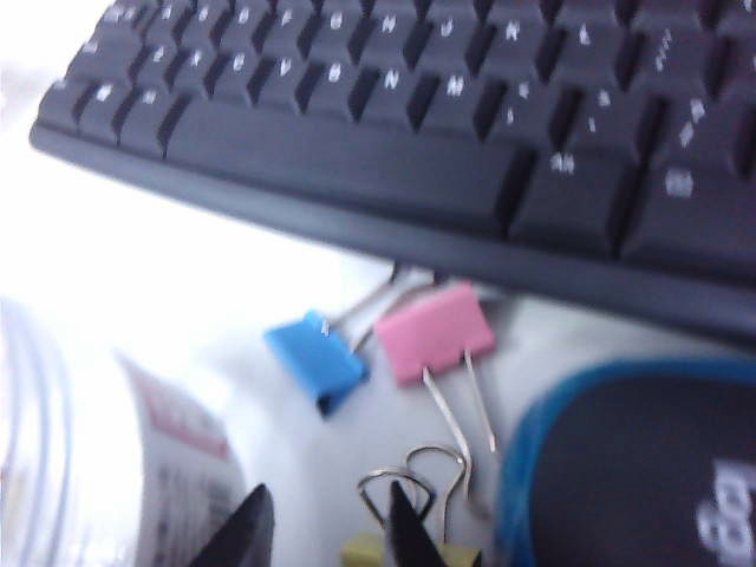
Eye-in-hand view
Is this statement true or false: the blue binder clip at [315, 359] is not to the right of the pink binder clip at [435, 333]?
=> true
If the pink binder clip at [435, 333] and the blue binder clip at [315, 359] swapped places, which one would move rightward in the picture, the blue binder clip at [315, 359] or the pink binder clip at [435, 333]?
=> the blue binder clip
